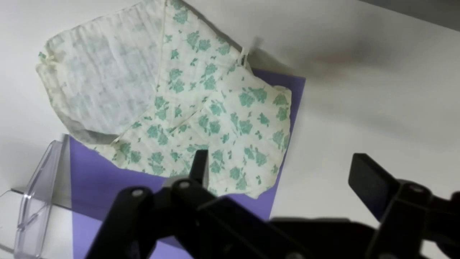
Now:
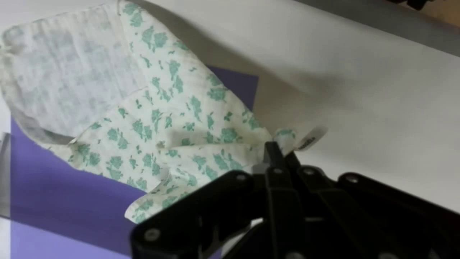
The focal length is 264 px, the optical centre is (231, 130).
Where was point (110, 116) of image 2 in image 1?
[150, 114]
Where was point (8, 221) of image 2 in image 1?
[70, 212]
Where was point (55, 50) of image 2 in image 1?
[93, 55]
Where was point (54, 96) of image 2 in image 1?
[96, 100]
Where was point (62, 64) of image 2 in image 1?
[101, 68]
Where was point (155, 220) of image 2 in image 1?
on the gripper
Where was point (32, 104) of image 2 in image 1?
[76, 108]
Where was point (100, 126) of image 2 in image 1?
[140, 124]
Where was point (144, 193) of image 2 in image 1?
hidden
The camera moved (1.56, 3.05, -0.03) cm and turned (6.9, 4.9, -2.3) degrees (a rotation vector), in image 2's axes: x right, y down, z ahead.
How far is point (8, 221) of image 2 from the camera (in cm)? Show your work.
In image 1: (70, 212)
Lens distortion: small
Corrected for the turn = (70, 212) rotated by (-6.9, -4.9, 2.3) degrees = (24, 247)
Disparity in y = 247 - 221 = 26 px
Pixels from centre = 247 - 130 = 117 px
Depth = (focal length * move down - pixels from centre * move ahead) / disparity = (264 * 3.05 - 117 * (-0.03)) / 26 = (805.2 - (-3.51)) / 26 = 808.71 / 26 = 31.1 cm
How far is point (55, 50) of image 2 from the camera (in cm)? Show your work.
In image 1: (93, 55)
Lens distortion: small
Corrected for the turn = (93, 55) rotated by (-6.9, -4.9, 2.3) degrees = (70, 80)
Disparity in y = 80 - 50 = 30 px
Pixels from centre = 80 - 130 = -50 px
Depth = (focal length * move down - pixels from centre * move ahead) / disparity = (264 * 3.05 - (-50) * (-0.03)) / 30 = (805.2 - 1.5) / 30 = 803.7 / 30 = 26.8 cm
